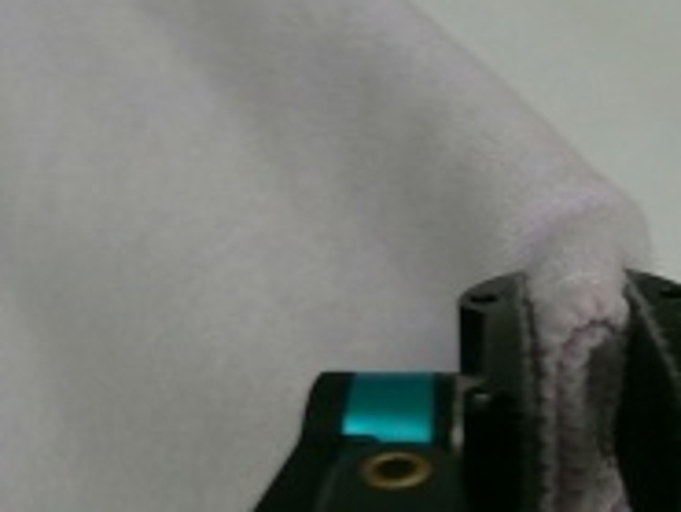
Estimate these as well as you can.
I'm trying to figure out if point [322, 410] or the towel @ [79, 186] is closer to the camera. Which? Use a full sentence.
Between point [322, 410] and the towel @ [79, 186], the lens is nearest to point [322, 410].
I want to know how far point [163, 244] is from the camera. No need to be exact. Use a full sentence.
Along the camera's viewing axis, point [163, 244] is 21 centimeters out.
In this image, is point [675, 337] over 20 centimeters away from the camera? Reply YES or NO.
NO.
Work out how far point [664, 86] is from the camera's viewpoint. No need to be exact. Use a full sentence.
Point [664, 86] sits 27 centimeters from the camera.
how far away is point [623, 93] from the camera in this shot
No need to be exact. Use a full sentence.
Point [623, 93] sits 27 centimeters from the camera.
